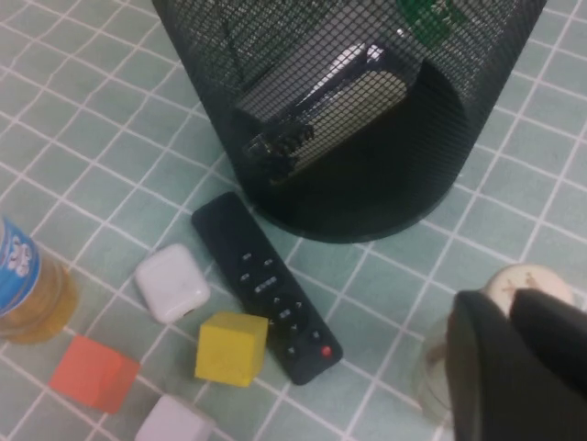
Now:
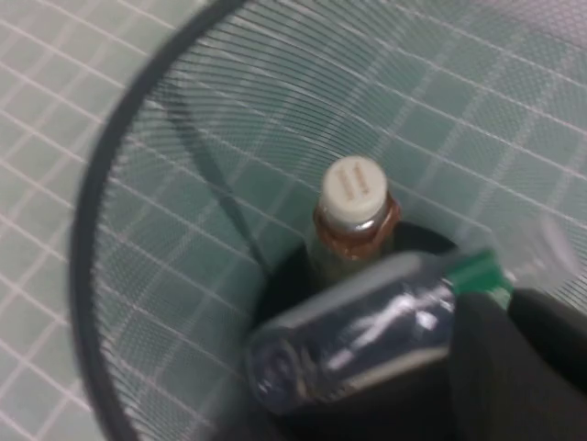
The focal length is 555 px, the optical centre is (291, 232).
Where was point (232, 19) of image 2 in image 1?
out of view
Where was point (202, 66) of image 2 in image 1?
out of view
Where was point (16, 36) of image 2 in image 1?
out of view
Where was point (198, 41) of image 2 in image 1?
out of view
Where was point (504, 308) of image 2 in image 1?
on the gripper
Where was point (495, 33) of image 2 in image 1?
out of view
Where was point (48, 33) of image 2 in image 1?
out of view
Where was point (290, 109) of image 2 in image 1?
out of view
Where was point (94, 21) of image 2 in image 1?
out of view
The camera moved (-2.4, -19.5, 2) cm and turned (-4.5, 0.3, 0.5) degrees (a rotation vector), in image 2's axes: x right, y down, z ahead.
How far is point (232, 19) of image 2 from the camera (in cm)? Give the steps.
Same point in image 1: out of view, so can't triangulate
Estimated depth: about 55.1 cm
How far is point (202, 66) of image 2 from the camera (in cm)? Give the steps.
Same point in image 1: out of view, so can't triangulate
Estimated depth: about 53.5 cm
